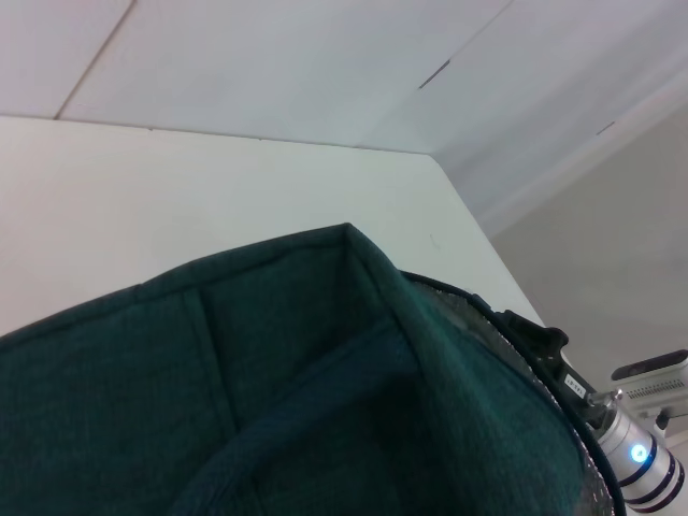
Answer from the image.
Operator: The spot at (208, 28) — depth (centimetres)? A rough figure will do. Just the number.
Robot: 45
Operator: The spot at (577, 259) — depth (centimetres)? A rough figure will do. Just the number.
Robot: 151
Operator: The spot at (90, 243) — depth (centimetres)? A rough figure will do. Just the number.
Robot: 43
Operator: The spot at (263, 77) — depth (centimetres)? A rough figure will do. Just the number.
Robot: 54
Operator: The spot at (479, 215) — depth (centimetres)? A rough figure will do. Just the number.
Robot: 139
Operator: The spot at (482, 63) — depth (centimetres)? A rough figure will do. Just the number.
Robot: 72
